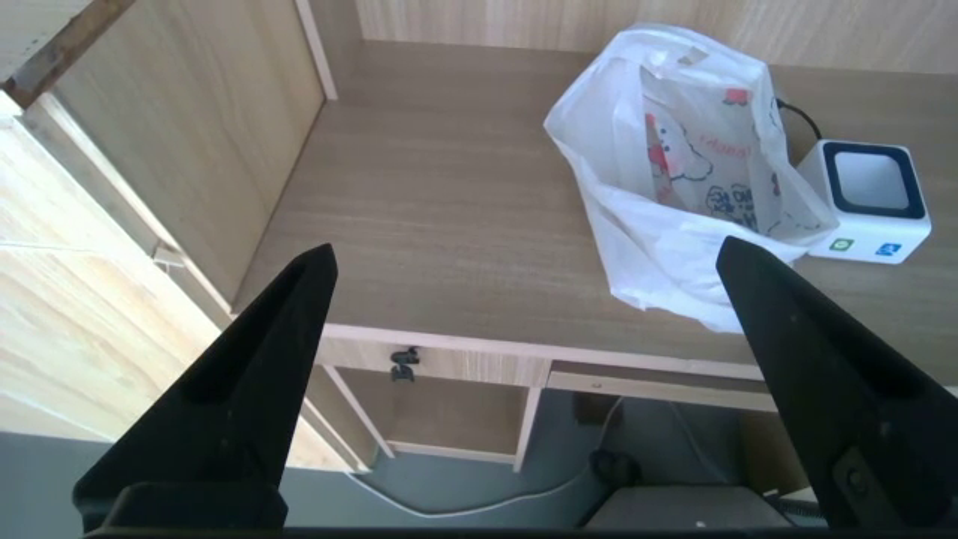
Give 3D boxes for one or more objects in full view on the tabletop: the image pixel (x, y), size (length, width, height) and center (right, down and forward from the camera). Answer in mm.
white plastic bag: [672, 139], [309, 230, 114], [191, -92, 493] mm

